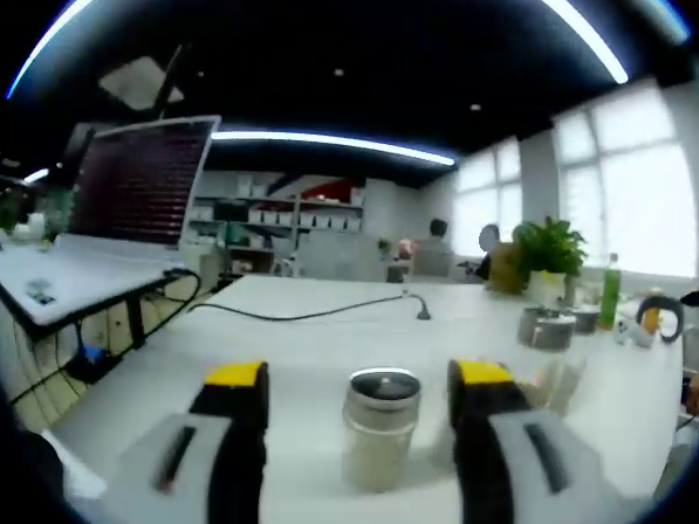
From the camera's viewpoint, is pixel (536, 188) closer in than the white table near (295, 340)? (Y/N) N.
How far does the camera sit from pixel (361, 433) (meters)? 0.113 meters.
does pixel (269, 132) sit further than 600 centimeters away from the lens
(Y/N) N.
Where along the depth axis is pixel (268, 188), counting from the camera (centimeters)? 512.8 centimeters.
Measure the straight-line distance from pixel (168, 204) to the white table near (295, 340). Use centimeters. 30.2 centimeters.
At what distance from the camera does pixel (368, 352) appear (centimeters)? 37.4 centimeters.
